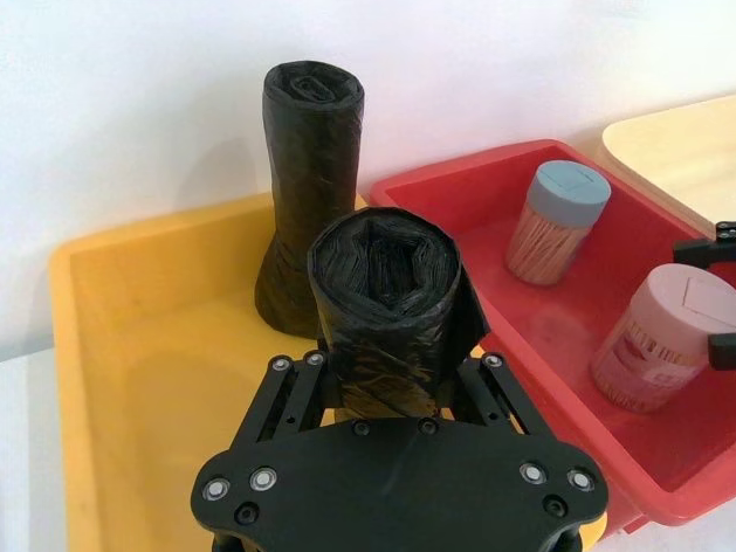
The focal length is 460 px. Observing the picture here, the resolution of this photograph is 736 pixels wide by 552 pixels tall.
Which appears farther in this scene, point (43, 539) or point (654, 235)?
point (654, 235)

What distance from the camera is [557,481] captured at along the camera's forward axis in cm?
10.4

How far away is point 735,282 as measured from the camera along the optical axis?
0.961 ft

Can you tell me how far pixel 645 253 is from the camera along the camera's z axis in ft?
1.101

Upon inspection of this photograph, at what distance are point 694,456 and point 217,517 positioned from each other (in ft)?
0.971

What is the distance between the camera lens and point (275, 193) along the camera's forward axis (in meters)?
0.242

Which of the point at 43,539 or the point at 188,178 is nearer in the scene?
the point at 43,539

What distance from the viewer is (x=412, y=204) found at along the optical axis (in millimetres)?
347

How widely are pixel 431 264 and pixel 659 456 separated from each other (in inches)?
9.43

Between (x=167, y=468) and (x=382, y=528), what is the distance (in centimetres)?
18.9

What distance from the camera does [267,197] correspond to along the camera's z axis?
308mm

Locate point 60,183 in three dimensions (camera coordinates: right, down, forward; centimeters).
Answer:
(-16.4, -4.9, 24.3)

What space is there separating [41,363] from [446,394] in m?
0.265

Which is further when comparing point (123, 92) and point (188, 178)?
point (188, 178)

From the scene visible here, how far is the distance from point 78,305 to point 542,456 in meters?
0.243

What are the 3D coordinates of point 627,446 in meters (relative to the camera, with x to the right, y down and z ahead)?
(0.160, 0.105, 0.280)

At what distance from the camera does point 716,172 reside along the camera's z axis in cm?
53.0

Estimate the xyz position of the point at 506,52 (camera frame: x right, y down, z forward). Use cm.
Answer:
(9.3, -15.1, 31.0)

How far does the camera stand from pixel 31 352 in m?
0.299

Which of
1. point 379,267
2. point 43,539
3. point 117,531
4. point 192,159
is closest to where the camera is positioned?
point 379,267

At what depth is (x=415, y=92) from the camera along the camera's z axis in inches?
11.76

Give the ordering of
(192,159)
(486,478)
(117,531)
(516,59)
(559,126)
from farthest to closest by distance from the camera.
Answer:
(559,126) > (516,59) > (192,159) > (117,531) > (486,478)

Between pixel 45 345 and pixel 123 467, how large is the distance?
13.3 centimetres
